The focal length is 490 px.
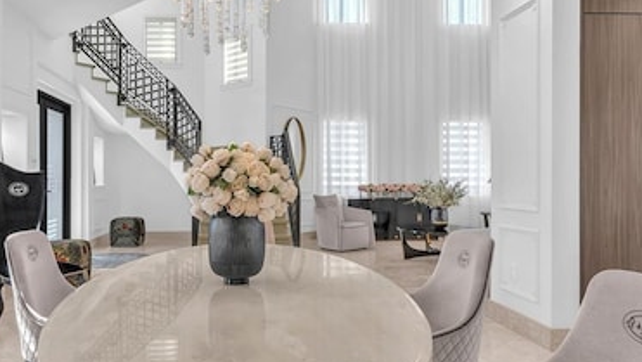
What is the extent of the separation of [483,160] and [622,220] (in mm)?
6234

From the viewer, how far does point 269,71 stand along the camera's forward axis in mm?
8397

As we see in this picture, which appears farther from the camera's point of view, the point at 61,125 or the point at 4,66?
the point at 61,125

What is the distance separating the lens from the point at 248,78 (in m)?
8.34

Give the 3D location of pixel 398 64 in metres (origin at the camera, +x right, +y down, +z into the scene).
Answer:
(1.37, -2.17, 9.44)

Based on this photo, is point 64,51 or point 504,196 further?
point 64,51

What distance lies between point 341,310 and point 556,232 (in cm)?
265

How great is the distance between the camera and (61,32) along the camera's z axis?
5256 mm

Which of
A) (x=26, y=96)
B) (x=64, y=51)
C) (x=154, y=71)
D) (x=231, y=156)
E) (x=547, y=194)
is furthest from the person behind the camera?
(x=154, y=71)

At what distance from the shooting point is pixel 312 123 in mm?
9017

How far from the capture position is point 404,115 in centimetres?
946

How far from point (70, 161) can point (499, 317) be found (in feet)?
18.2

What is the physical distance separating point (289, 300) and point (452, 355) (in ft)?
2.61

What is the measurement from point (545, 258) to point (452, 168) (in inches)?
243

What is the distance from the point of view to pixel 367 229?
7222 millimetres

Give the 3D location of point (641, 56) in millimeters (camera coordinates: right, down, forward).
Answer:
(2043, -828, 3611)

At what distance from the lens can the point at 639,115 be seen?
3.62 metres

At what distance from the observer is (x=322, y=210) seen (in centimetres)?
725

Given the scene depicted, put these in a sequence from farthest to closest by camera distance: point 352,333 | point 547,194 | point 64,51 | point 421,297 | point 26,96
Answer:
point 64,51 → point 26,96 → point 547,194 → point 421,297 → point 352,333

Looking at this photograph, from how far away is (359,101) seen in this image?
9247mm

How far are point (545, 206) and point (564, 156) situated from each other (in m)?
0.35

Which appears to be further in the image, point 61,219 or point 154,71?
point 154,71

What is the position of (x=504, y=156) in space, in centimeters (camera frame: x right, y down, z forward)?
(134, -19, 402)
